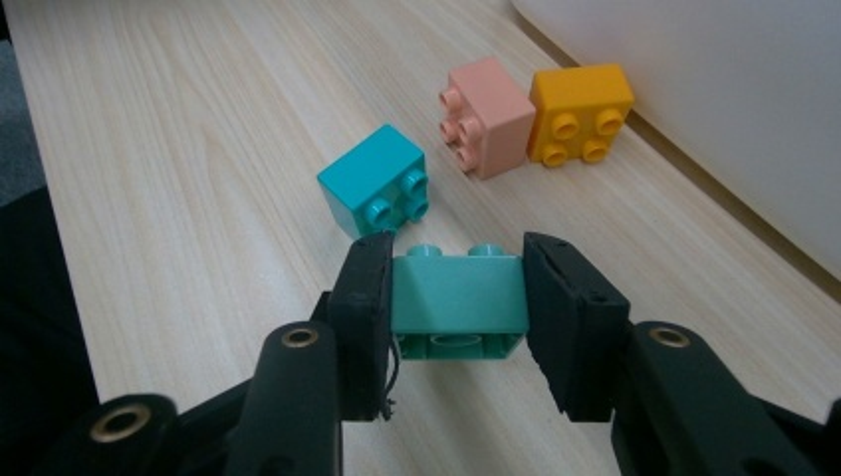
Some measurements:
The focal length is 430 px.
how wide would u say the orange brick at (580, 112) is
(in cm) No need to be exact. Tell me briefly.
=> In reality, the orange brick at (580, 112) is 3 cm wide.
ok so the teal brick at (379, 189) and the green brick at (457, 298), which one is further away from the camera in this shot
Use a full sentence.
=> Of the teal brick at (379, 189) and the green brick at (457, 298), the more remote from the camera is the teal brick.
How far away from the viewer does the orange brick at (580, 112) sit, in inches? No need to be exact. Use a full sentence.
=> The distance between the lens and the orange brick at (580, 112) is 6 in.
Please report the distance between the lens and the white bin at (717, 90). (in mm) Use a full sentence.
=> In this image, the depth of the white bin at (717, 90) is roughly 136 mm.
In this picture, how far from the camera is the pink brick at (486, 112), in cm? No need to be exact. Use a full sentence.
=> The camera sees the pink brick at (486, 112) at a depth of 15 cm.
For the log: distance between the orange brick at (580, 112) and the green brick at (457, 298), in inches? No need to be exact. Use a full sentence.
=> distance from the orange brick at (580, 112) to the green brick at (457, 298) is roughly 4 in
